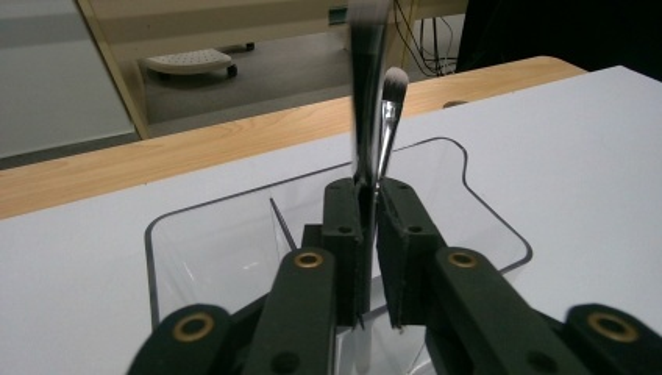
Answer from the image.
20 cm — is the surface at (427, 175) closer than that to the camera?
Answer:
Yes
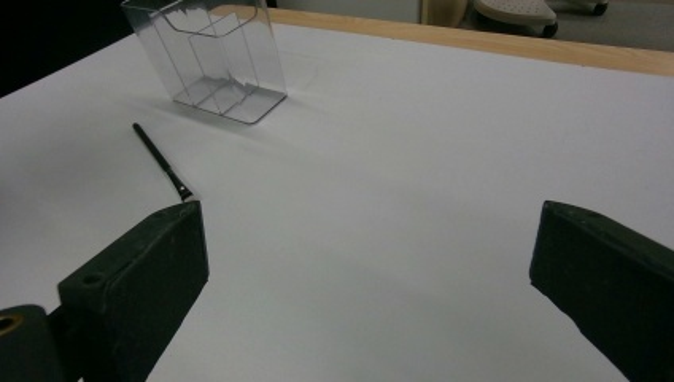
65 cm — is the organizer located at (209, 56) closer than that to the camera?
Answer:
Yes
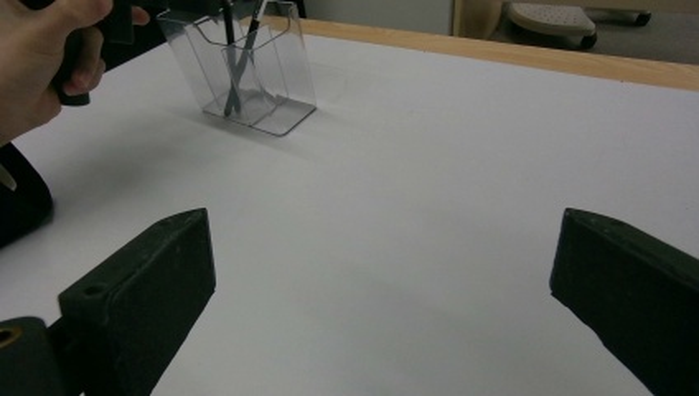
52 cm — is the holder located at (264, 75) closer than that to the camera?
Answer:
Yes
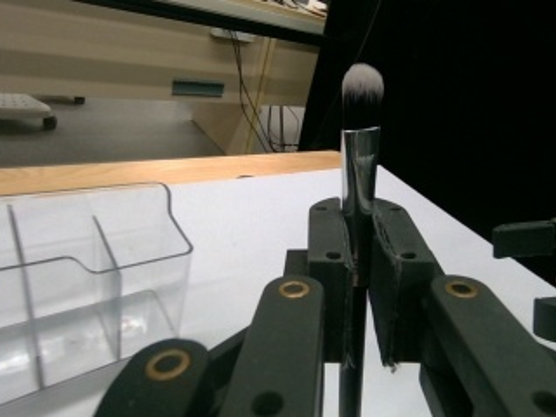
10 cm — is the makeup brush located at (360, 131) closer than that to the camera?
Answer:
Yes
